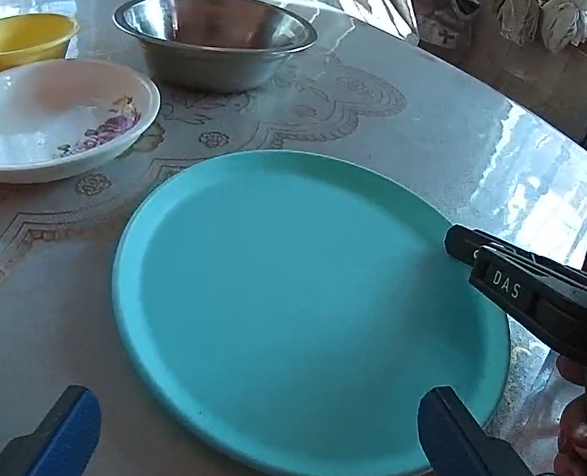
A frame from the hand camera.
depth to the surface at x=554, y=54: 173.8 cm.
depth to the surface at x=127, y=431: 15.5 cm.
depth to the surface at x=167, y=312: 19.1 cm.
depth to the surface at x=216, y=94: 35.9 cm.
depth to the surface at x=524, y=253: 22.5 cm.
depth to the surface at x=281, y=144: 32.2 cm.
